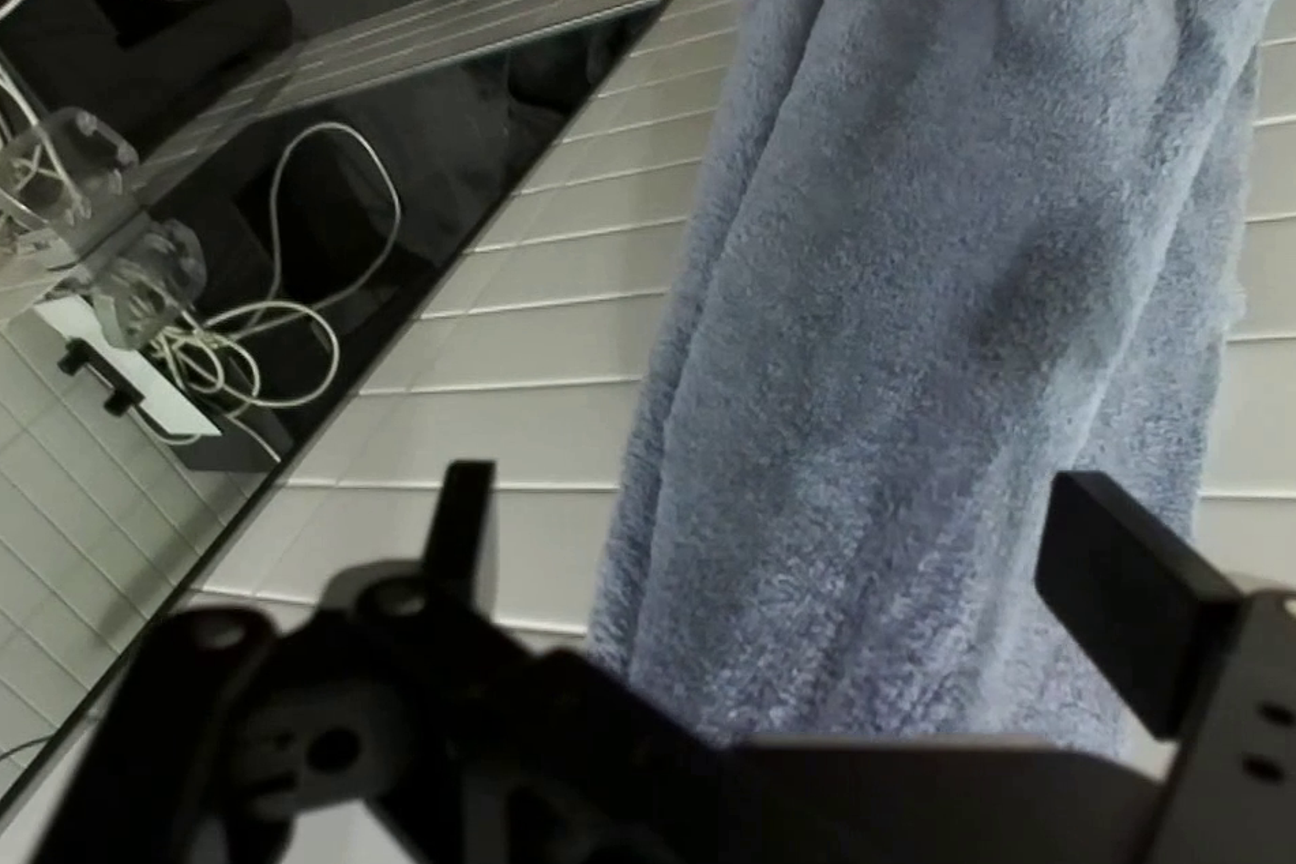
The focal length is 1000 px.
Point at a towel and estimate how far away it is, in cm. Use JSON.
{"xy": [915, 353], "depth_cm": 23.8}
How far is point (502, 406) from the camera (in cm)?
52.5
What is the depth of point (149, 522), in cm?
175.1
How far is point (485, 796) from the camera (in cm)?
9.4
